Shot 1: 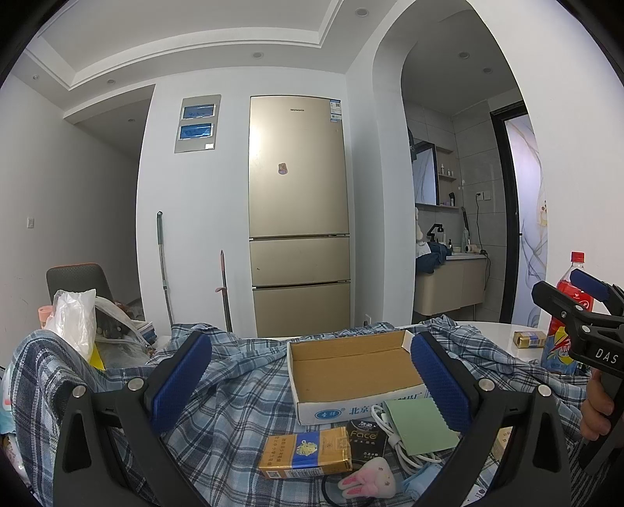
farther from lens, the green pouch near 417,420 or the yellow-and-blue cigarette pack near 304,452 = the green pouch
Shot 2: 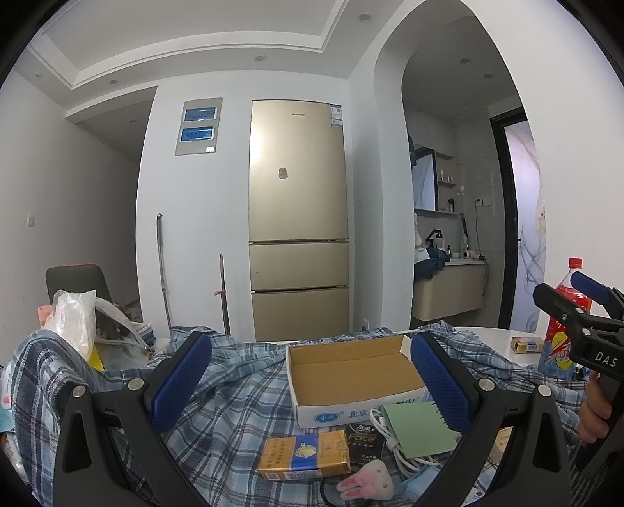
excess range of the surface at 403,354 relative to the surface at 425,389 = 0.18 meters
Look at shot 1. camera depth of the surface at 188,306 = 1.58 meters
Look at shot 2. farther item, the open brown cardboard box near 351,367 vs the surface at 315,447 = the open brown cardboard box near 351,367
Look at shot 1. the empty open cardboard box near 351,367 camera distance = 0.39 meters
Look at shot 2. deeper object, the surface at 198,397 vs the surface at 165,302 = the surface at 165,302
